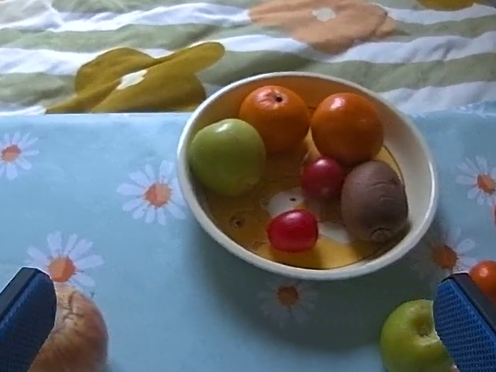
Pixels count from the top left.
Question: Determine whether the kiwi is narrower than 0.82in.
Answer: No.

Question: how far away is the green apple at (414, 352) from the camera in this shot
Answer: Depth: 8.9in.

